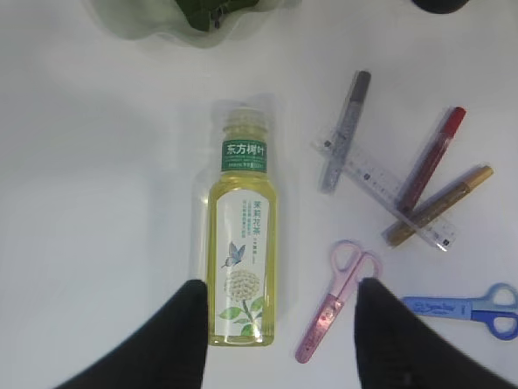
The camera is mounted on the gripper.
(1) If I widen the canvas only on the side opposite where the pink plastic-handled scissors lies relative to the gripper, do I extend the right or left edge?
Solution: left
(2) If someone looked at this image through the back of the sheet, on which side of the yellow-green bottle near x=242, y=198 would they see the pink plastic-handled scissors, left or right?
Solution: left
